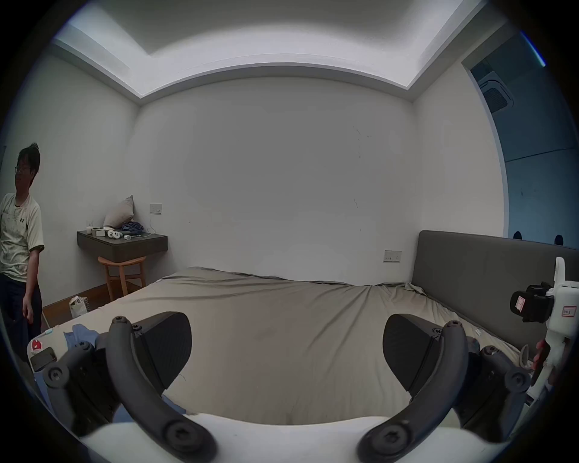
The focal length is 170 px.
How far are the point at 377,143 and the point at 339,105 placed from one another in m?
0.471

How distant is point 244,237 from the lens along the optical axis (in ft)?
4.321

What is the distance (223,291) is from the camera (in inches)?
37.93

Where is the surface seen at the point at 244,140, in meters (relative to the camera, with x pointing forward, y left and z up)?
(1.262, 0.379, 0.763)

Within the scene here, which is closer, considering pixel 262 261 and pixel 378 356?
pixel 378 356

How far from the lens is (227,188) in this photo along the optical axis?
129.5 cm

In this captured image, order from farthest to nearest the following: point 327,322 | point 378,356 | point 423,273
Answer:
point 423,273, point 327,322, point 378,356

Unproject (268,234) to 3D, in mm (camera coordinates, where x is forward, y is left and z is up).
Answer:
(1309, 165, -19)

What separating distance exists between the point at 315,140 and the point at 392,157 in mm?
683

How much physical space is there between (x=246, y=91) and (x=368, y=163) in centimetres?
130.2

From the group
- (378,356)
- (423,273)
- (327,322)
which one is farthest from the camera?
(423,273)

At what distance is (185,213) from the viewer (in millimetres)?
1323

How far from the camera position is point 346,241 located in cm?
129.2

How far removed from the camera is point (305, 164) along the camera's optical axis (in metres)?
1.262

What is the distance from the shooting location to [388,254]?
1.286 m

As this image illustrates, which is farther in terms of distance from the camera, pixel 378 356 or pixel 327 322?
pixel 327 322

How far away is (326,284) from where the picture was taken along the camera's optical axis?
129.4 centimetres

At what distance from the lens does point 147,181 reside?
1.316m

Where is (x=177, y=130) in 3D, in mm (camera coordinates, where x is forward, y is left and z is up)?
(1270, 1122, 1020)

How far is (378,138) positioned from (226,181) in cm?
134.1

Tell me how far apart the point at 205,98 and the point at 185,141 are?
0.510 meters

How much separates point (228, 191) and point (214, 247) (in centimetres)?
47.9
